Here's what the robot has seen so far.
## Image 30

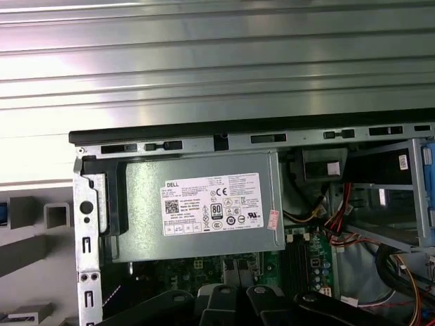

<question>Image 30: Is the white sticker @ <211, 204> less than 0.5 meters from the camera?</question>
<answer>yes</answer>
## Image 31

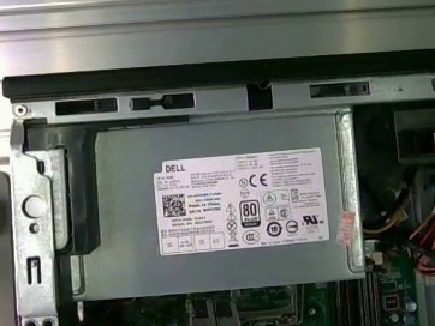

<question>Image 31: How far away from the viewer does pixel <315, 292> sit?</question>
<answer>It's roughly 0.364 meters from the lens.</answer>
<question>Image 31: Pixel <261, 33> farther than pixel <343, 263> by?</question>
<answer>0.159 meters behind.</answer>
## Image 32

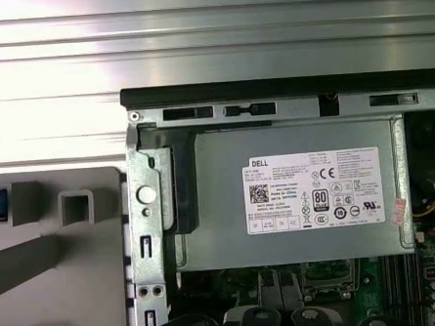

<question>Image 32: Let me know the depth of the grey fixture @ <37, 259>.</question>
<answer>Estimated at 0.349 meters.</answer>
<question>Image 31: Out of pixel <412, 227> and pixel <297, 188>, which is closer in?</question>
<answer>Pixel <297, 188> is closest.</answer>
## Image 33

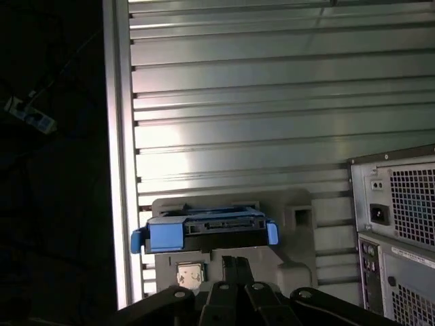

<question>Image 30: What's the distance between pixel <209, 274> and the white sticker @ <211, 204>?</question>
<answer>Looks like 0.169 meters.</answer>
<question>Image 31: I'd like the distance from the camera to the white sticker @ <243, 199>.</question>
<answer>0.218 meters.</answer>
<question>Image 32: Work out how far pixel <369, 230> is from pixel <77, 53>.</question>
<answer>Around 0.318 meters.</answer>
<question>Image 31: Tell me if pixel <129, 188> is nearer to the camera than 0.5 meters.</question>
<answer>yes</answer>
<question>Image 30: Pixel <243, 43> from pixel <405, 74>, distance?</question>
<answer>Roughly 0.234 meters in a straight line.</answer>
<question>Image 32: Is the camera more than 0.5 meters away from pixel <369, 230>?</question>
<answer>no</answer>
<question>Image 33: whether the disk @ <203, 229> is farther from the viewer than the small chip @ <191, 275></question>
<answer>no</answer>
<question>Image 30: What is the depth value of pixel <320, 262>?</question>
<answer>0.347 meters or so.</answer>
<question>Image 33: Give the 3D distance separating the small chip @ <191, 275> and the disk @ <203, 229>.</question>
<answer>It's about 0.159 meters.</answer>
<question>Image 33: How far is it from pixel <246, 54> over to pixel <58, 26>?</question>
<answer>That's roughly 1.242 meters.</answer>
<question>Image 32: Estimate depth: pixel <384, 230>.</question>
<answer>Somewhere near 0.210 meters.</answer>
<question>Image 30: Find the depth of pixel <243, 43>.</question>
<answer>0.387 meters, roughly.</answer>
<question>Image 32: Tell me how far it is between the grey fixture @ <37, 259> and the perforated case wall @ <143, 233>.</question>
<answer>Approximately 0.191 meters.</answer>
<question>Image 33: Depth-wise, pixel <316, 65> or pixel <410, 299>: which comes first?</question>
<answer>That's pixel <410, 299>.</answer>
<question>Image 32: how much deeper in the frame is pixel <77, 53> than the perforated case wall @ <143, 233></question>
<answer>Close to 0.182 meters.</answer>
